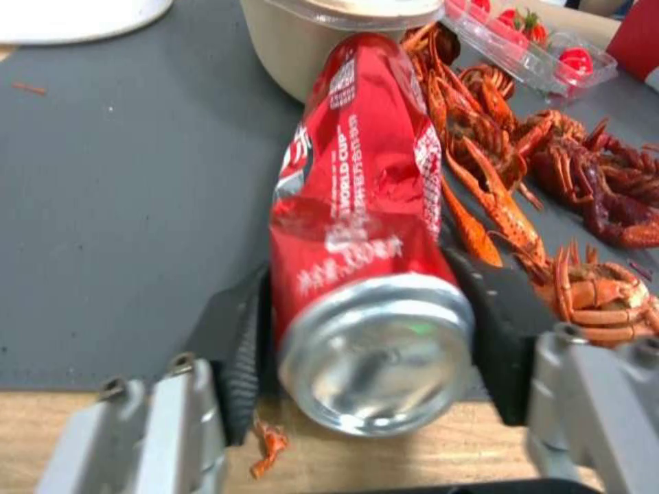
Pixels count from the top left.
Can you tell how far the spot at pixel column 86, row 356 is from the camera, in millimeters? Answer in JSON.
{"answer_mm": 110}
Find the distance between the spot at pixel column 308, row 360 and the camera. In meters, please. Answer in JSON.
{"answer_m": 0.086}
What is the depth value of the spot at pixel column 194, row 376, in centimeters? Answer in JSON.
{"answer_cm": 7.4}
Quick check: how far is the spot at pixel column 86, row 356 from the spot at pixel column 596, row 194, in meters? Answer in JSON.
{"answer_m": 0.260}
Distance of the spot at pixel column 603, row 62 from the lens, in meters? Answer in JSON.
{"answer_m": 0.332}
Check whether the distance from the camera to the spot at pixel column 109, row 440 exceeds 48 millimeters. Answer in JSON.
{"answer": true}
